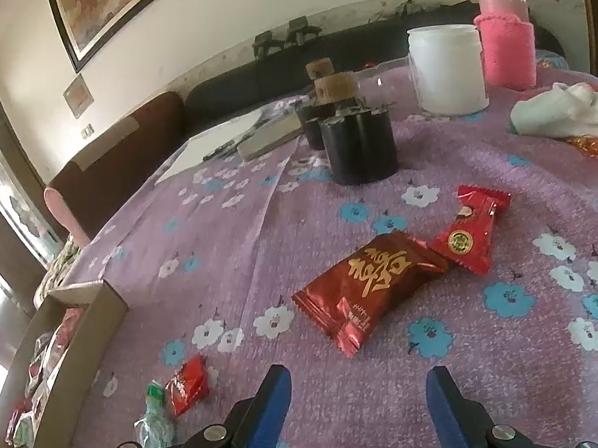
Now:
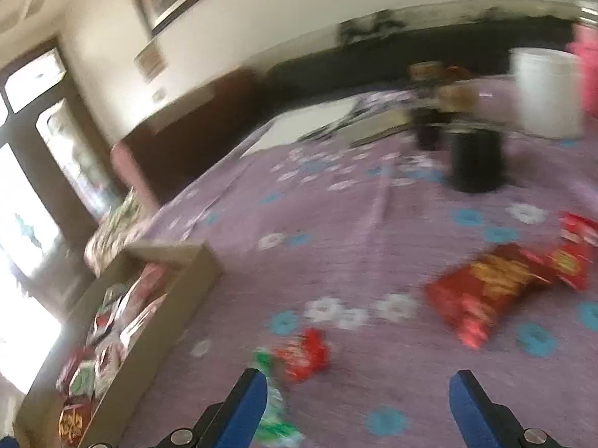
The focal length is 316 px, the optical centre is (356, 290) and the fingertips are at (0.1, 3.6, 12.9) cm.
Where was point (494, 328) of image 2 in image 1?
[374, 331]
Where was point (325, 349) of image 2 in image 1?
[205, 376]
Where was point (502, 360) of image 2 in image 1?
[388, 368]
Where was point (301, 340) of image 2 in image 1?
[180, 370]
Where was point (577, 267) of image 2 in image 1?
[474, 245]
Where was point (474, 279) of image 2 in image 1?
[351, 279]
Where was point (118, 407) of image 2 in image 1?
out of view
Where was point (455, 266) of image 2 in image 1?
[328, 268]
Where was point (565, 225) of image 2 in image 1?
[461, 200]
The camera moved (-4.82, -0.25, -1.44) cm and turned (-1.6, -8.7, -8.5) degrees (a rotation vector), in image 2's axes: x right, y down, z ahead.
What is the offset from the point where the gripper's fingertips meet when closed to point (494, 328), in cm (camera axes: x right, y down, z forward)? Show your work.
Same point in image 1: (374, 331)
Lens distortion: too large to triangulate
Depth by eye ≈ 17.0 cm
Right of the camera ≈ 8.1 cm
Down from the camera ≈ 2.2 cm
Offset = (right, down, depth) − fingertips = (8.1, 2.2, 17.0) − (0.1, 3.6, 12.9) = (8.0, -1.4, 4.1) cm
Would the fingertips close on that exact spot? no
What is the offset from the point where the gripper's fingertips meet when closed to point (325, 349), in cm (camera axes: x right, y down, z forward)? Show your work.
Same point in image 1: (205, 376)
Lens distortion: too large to triangulate
Depth by eye ≈ 18.4 cm
Right of the camera = (x − centre x) × depth ÷ focal length = (325 − 356) × 18.4 ÷ 316 = -1.8 cm
Down from the camera = (y − centre y) × depth ÷ focal length = (349 − 290) × 18.4 ÷ 316 = 3.4 cm
Offset = (right, down, depth) − fingertips = (-1.8, 3.4, 18.4) − (0.1, 3.6, 12.9) = (-1.9, -0.2, 5.5) cm
Would the fingertips close on that exact spot? no
